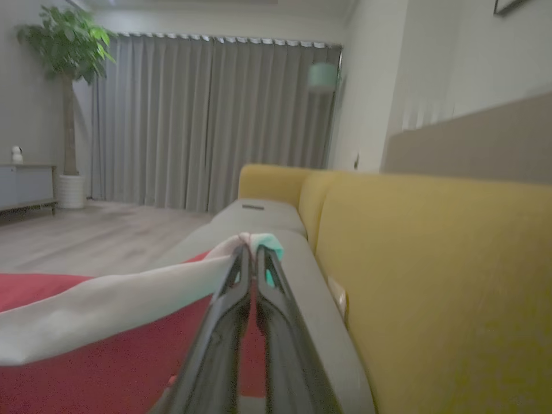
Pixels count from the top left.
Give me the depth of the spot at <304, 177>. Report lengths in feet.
~8.9 feet
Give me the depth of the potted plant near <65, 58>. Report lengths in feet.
~8.8 feet
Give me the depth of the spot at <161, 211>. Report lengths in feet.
~11.3 feet
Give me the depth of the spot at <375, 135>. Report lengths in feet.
~6.1 feet
